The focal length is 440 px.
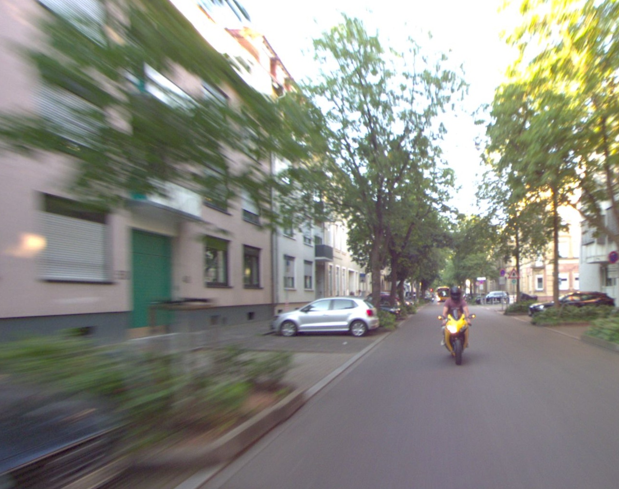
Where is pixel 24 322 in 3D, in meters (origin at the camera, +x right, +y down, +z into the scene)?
(-5.57, 1.73, 11.10)

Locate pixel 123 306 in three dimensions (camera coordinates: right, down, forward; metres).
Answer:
(-4.71, 1.80, 13.83)

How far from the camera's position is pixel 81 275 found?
12863 millimetres

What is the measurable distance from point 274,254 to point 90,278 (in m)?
11.7

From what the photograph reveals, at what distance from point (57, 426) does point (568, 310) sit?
66.3 ft

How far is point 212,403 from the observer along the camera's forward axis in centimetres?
550

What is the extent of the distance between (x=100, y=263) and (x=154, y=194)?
8.55 m

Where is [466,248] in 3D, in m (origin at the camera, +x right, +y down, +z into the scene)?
(10.90, 0.18, 29.09)

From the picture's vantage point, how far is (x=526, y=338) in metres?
14.6

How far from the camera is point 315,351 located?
1273 centimetres

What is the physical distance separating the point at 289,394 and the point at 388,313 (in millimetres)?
12558

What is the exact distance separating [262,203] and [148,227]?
8.85 metres

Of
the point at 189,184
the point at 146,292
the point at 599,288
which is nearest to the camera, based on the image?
the point at 189,184

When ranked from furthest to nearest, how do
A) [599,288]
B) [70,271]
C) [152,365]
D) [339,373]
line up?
[599,288]
[70,271]
[339,373]
[152,365]

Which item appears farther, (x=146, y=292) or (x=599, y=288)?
(x=599, y=288)

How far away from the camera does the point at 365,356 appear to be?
11700 mm

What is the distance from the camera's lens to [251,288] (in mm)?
21810

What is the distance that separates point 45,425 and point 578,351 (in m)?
11.9

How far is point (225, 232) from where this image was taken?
1959 cm

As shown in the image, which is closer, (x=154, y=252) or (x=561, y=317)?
(x=154, y=252)

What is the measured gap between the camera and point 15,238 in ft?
36.6

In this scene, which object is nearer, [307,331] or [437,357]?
[437,357]

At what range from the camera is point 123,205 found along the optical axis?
237 inches
